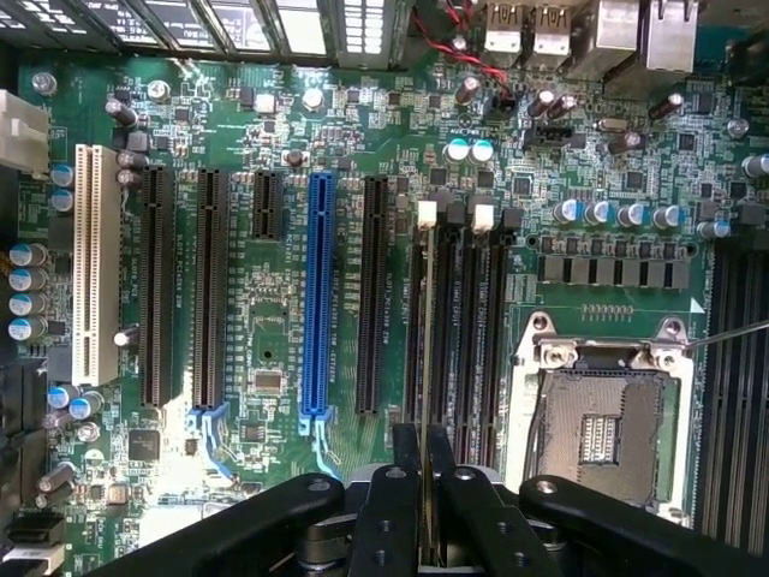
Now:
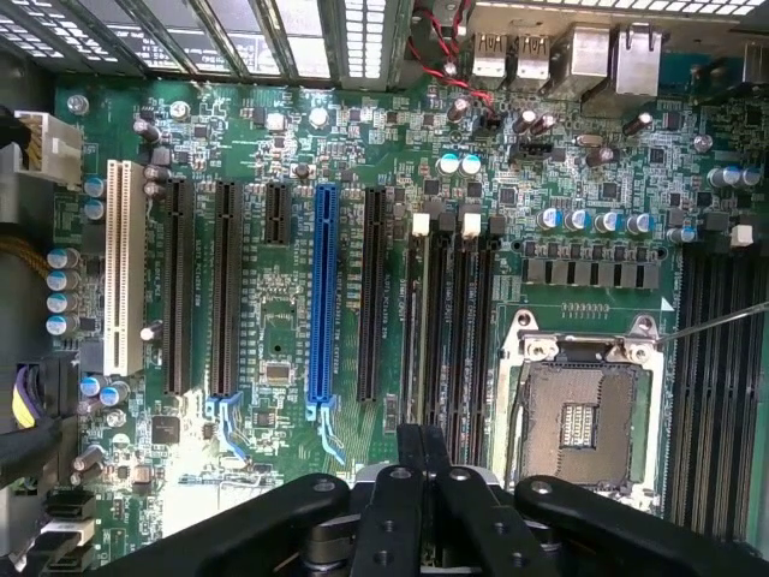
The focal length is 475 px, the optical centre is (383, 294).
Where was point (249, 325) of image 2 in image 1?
[236, 329]
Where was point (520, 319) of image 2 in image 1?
[536, 322]
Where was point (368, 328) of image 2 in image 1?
[367, 332]
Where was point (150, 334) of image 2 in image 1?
[125, 339]
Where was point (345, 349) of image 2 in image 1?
[342, 355]
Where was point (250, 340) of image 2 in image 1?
[237, 346]
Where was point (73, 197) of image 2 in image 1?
[40, 187]
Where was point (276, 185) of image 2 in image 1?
[266, 173]
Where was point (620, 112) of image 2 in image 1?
[646, 94]
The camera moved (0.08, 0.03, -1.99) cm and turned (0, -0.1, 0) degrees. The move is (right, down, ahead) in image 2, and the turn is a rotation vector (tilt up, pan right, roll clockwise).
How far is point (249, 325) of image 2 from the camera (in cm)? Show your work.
Match in image 1: (236, 329)
Lens distortion: small
With the camera's turn undone = (236, 329) rotated by (0, 0.1, 0) degrees = (237, 329)
Disparity in x = 237 - 249 = -12 px
Pixels from centre = 237 - 383 = -146 px
Depth = (focal length · move right - pixels from centre · move ahead) / disparity = (475 · 0.08 - (-146) · (-1.99)) / (-12) = (38 - 290.54) / (-12) = -252.54 / (-12) = 21.0 cm
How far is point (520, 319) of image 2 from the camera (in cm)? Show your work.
Match in image 1: (536, 322)
Lens distortion: small
With the camera's turn undone = (536, 322) rotated by (0, 0.1, 0) degrees = (537, 322)
Disparity in x = 537 - 520 = 17 px
Pixels from centre = 537 - 383 = 154 px
Depth = (focal length · move right - pixels from centre · move ahead) / disparity = (475 · 0.08 - 154 · (-1.99)) / 17 = (38 - (-306.46)) / 17 = 344.46 / 17 = 20.3 cm
